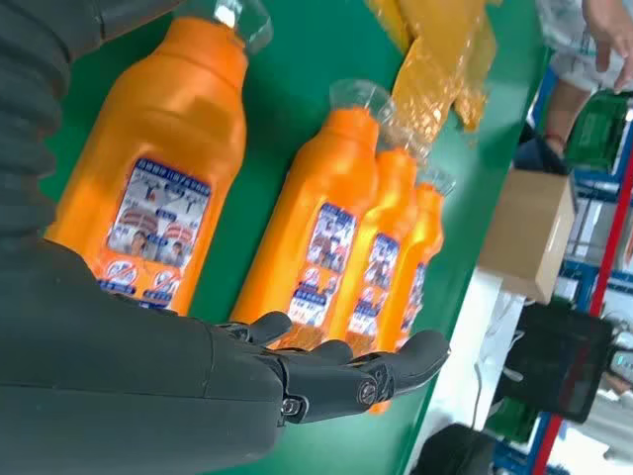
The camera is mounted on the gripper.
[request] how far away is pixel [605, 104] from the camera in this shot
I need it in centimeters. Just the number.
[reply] 222.8
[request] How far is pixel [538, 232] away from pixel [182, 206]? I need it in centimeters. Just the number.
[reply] 71.0
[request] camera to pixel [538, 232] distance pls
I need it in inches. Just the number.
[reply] 30.0
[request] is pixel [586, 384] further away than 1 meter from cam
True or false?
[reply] true
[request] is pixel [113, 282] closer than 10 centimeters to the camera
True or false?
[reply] false
